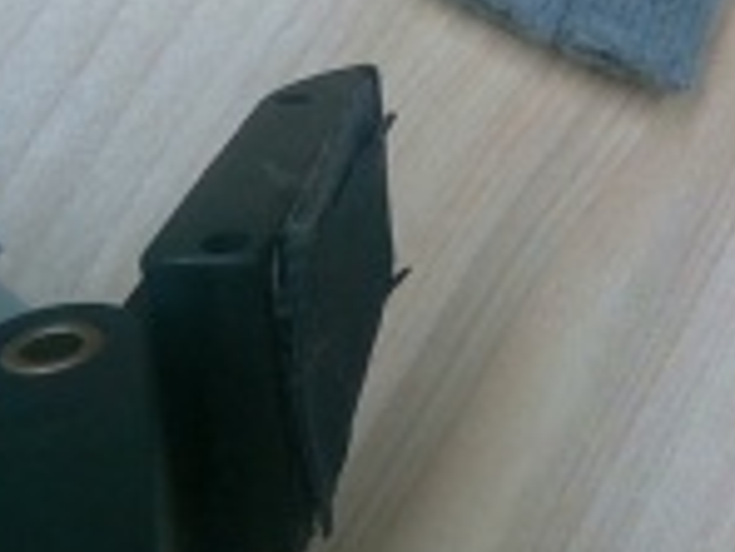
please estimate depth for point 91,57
About 7.4 in from the camera.
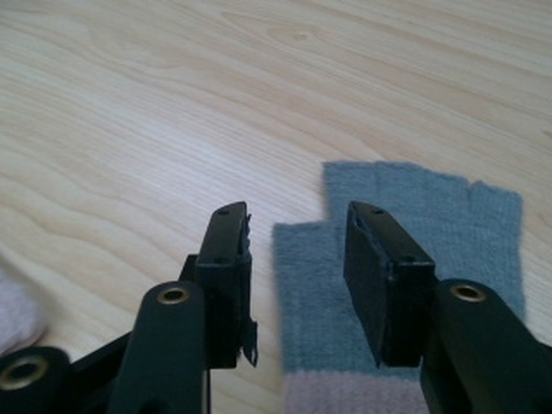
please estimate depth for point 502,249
About 7.0 in from the camera.
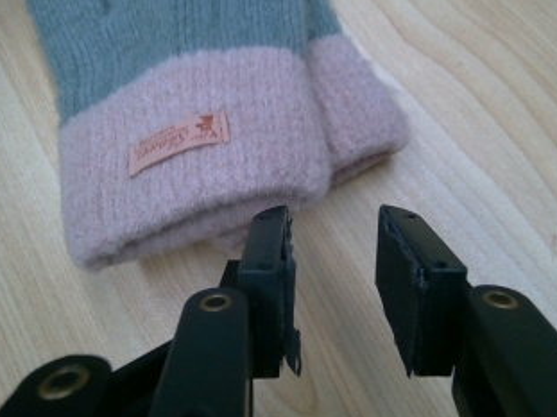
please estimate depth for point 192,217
About 4.5 in from the camera.
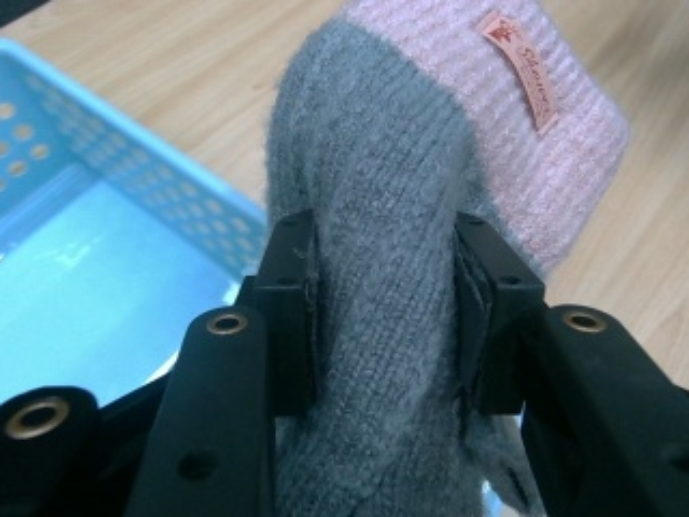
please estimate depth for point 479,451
About 3.5 in from the camera.
